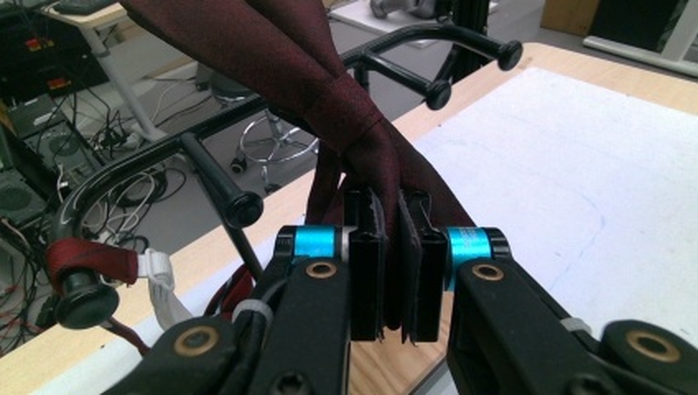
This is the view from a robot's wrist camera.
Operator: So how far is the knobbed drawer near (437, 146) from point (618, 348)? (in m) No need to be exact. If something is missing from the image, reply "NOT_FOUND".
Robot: NOT_FOUND
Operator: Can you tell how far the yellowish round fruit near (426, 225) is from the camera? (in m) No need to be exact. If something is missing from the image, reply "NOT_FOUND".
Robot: NOT_FOUND
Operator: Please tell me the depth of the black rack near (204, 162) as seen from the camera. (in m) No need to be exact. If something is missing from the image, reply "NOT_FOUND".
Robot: 0.12
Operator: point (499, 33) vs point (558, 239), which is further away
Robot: point (499, 33)
